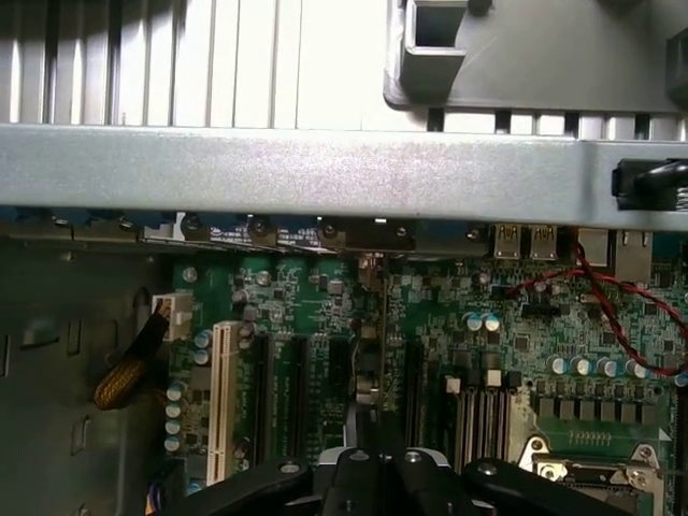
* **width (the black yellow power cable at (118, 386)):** 11 mm
